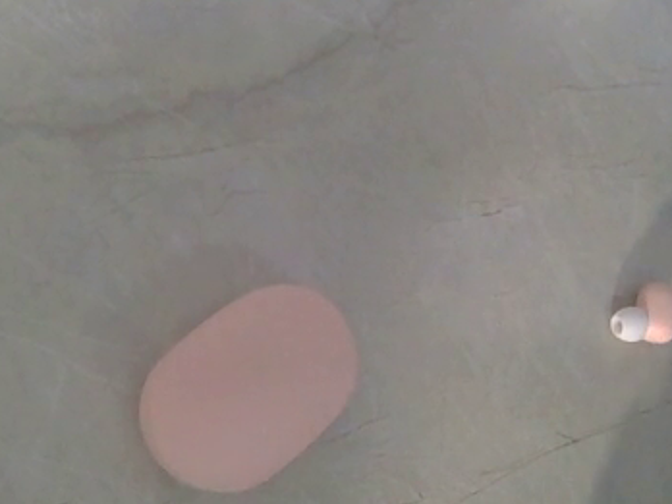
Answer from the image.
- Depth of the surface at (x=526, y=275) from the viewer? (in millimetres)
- 264 mm
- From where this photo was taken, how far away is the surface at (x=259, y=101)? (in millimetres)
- 234 mm
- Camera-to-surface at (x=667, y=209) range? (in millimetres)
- 299 mm
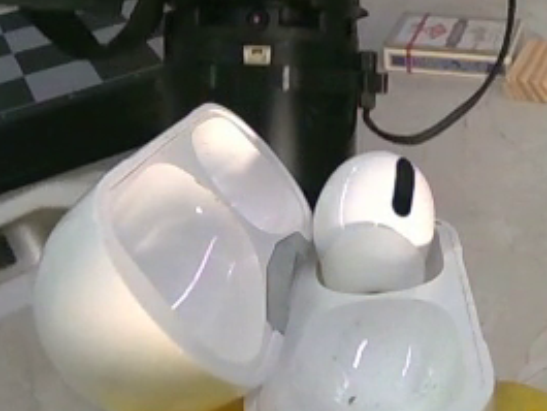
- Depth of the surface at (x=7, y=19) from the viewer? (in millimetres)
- 611 mm
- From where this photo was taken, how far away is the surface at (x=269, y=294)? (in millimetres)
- 78 mm
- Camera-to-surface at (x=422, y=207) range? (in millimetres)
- 97 mm
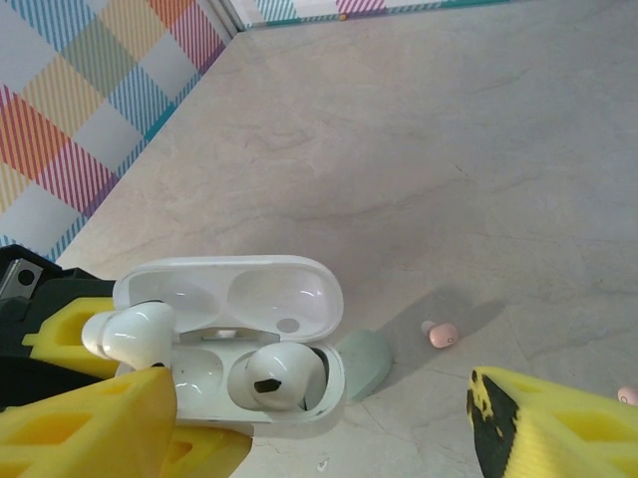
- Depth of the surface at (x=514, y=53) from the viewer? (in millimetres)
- 424 mm
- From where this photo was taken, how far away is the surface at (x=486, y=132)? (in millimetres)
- 383 mm
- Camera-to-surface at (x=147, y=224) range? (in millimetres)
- 535 mm
